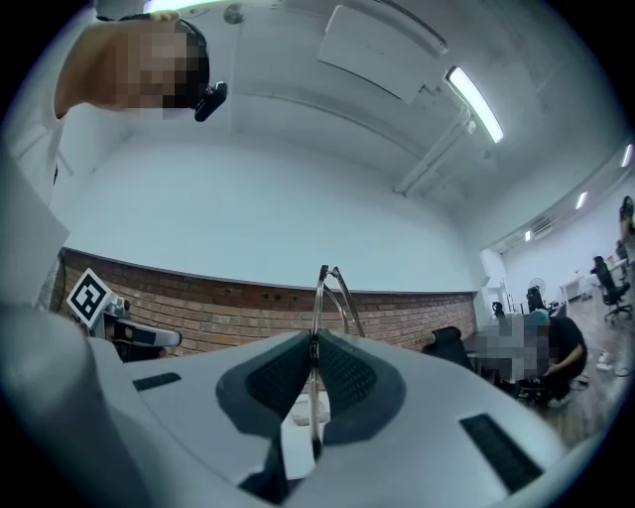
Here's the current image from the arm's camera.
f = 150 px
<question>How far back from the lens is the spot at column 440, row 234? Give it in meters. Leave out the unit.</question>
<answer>1.862</answer>
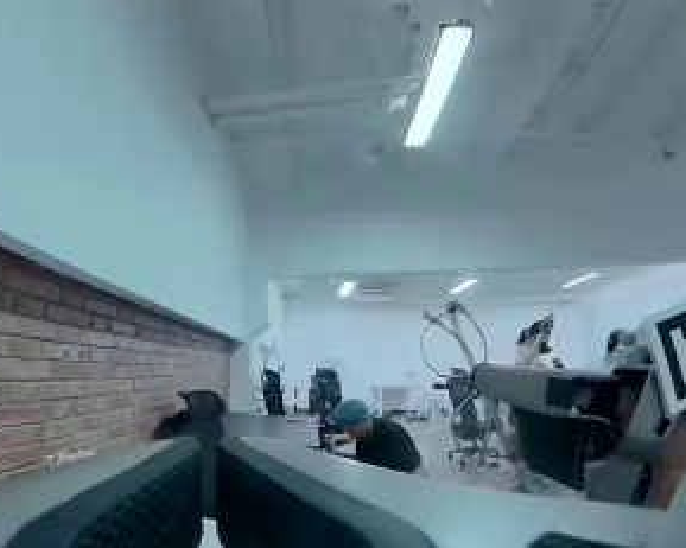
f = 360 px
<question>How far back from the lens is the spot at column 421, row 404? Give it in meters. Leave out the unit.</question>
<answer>5.724</answer>
